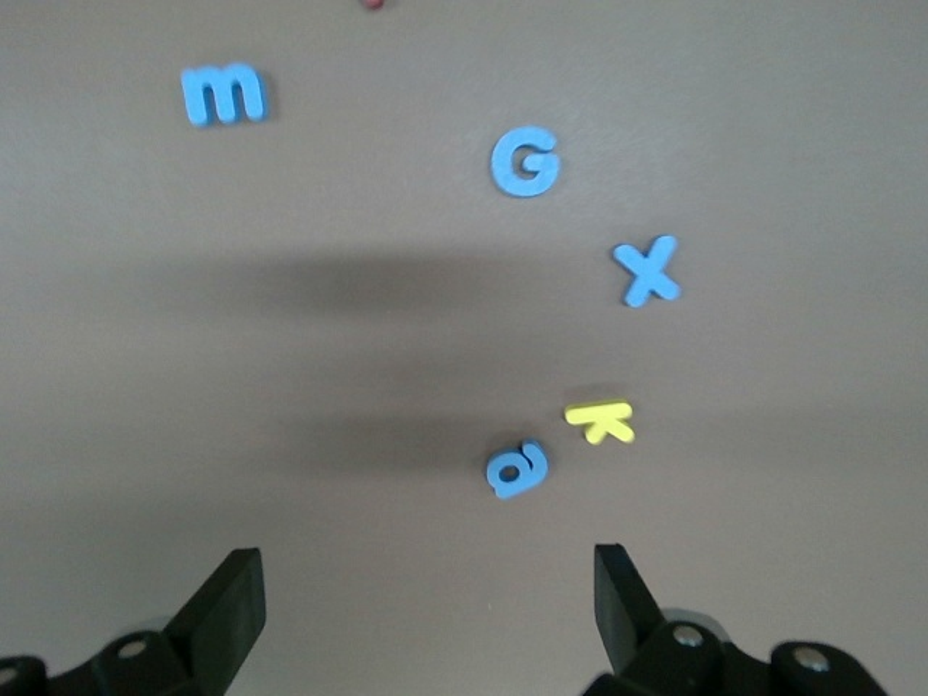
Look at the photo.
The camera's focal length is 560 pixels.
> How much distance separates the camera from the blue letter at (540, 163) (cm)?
26.3
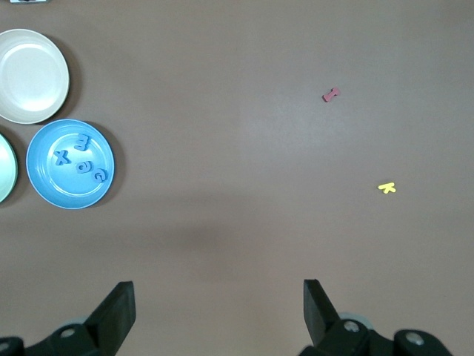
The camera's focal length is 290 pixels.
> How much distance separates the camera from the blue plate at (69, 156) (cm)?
64.7
